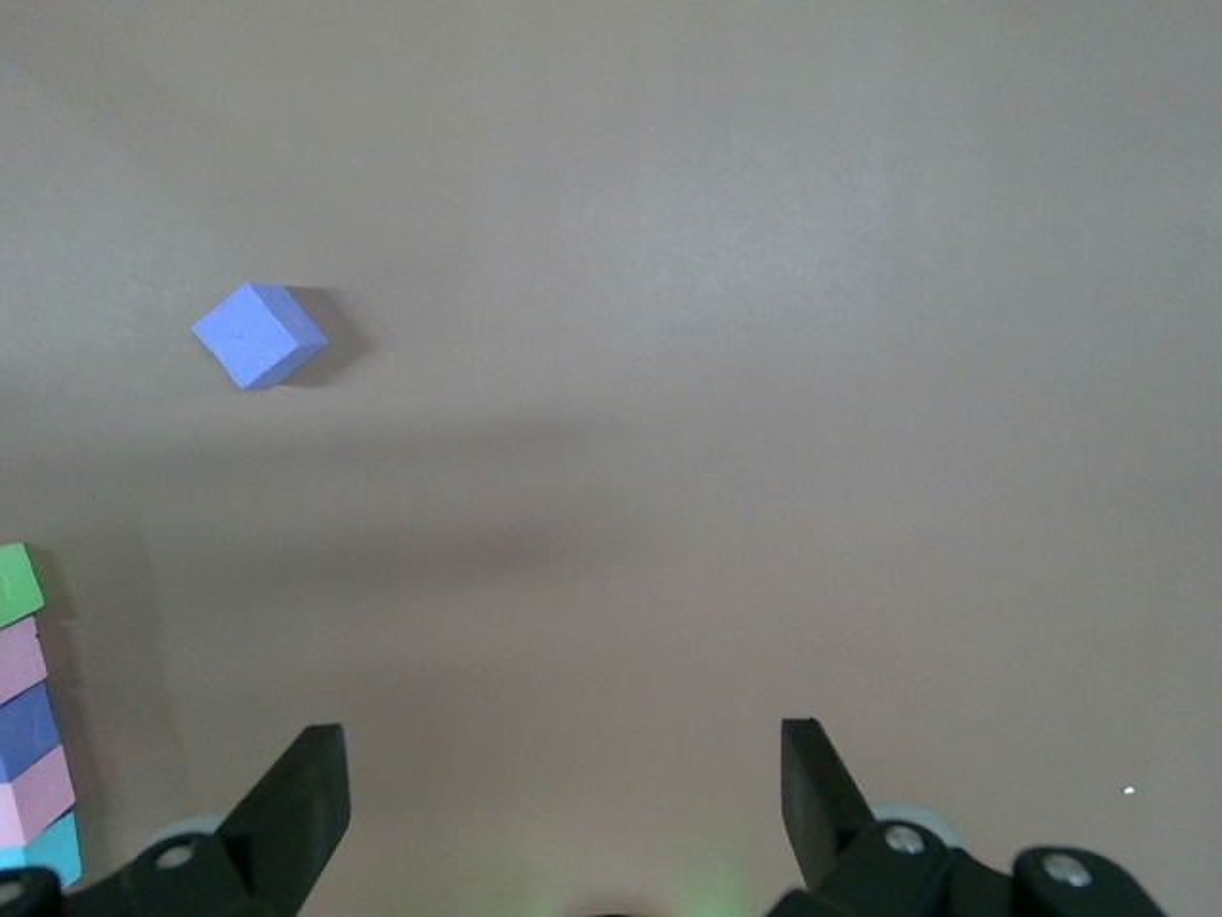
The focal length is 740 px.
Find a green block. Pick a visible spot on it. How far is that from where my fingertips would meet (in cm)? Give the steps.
Where the fingertips would meet: pixel (567, 730), depth ≈ 16.4 cm
Green block: pixel (18, 585), depth ≈ 63.6 cm
Forward = object depth - fingertip depth = 63.6 - 16.4 = 47.2 cm
Right of the fingertips ≈ -50.9 cm
Down from the fingertips ≈ 4.8 cm
Distance = √(forward² + right² + down²) = √(47.2² + (-50.9)² + 4.8²) = 69.6 cm
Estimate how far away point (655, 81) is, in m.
0.572
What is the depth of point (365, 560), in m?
0.647
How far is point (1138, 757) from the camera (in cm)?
67.2
